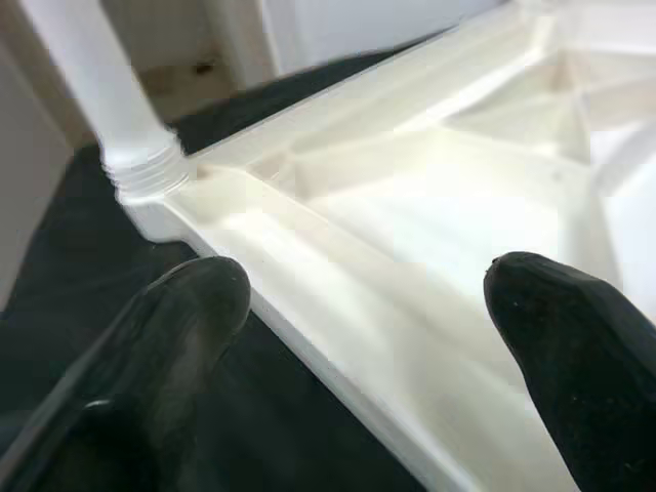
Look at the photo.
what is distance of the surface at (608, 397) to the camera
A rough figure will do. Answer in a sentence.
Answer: The camera is separated from the surface at (608, 397) by 6 cm.
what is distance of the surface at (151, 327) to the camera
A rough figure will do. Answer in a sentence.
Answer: The camera is separated from the surface at (151, 327) by 6 cm.
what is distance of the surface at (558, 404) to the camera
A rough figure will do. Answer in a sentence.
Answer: The camera is separated from the surface at (558, 404) by 7 cm.
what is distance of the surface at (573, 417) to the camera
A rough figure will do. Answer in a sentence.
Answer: The camera is separated from the surface at (573, 417) by 7 cm.
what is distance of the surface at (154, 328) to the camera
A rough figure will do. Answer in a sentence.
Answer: The camera is separated from the surface at (154, 328) by 6 cm.
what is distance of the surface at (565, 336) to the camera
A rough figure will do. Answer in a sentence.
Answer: The camera is separated from the surface at (565, 336) by 7 cm.
